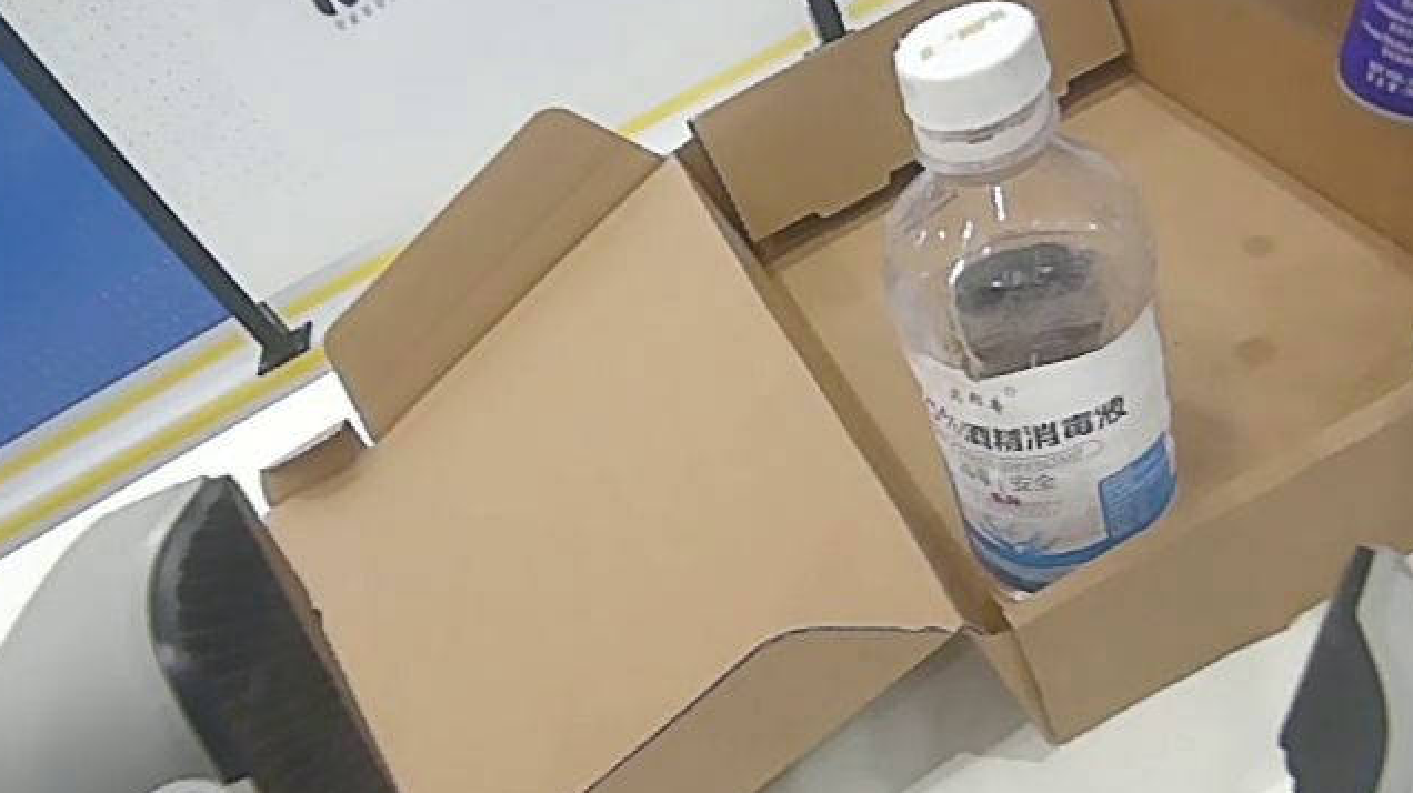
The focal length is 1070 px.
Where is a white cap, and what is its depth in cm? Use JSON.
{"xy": [974, 69], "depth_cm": 21.0}
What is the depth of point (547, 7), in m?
2.270
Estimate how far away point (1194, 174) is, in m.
0.445
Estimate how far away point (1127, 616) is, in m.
0.278
